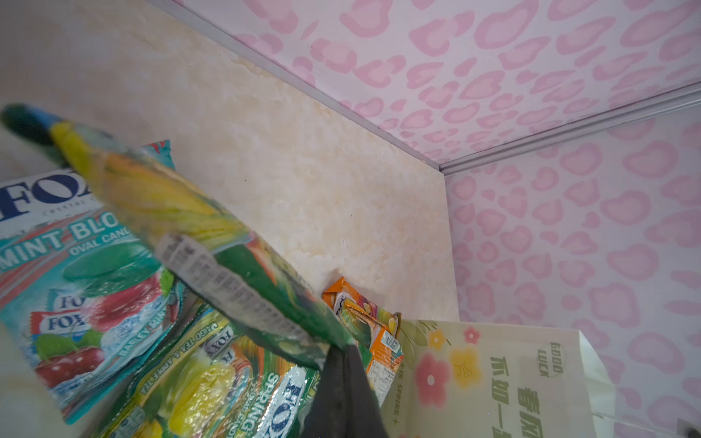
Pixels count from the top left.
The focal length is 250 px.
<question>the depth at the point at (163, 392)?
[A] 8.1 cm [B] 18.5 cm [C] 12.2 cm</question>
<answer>B</answer>
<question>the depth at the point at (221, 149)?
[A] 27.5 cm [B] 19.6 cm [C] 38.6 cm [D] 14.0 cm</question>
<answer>A</answer>
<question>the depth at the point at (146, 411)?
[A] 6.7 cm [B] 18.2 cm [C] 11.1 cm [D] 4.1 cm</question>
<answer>B</answer>
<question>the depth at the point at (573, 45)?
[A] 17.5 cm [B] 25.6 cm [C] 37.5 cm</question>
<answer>C</answer>
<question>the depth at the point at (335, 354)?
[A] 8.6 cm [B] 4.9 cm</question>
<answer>A</answer>
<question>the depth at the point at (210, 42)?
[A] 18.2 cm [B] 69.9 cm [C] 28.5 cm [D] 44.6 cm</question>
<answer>C</answer>
